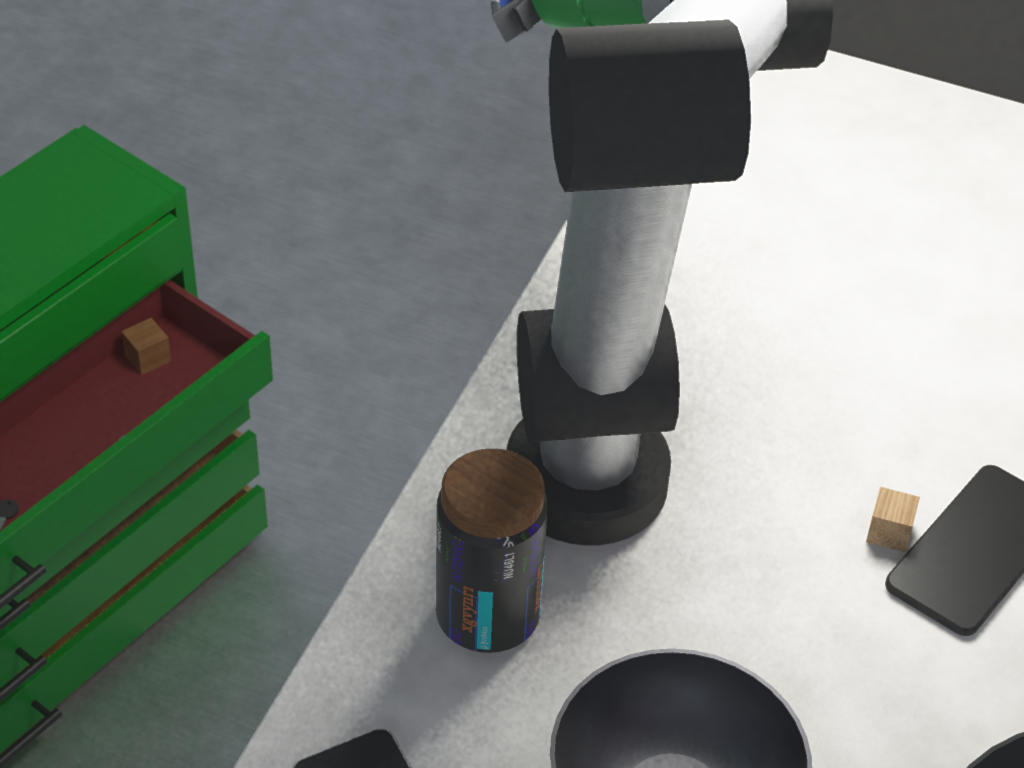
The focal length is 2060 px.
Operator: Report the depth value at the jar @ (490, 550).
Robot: 4.3 feet
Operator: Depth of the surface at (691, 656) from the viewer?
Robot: 4.4 feet
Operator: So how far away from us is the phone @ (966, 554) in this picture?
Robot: 4.8 feet
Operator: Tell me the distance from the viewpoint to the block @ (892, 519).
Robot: 4.7 feet
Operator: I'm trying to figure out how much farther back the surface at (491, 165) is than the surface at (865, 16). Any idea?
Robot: 3.9 feet
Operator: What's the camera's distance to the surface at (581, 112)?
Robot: 3.6 feet
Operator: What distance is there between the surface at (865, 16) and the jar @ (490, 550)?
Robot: 2.4 feet
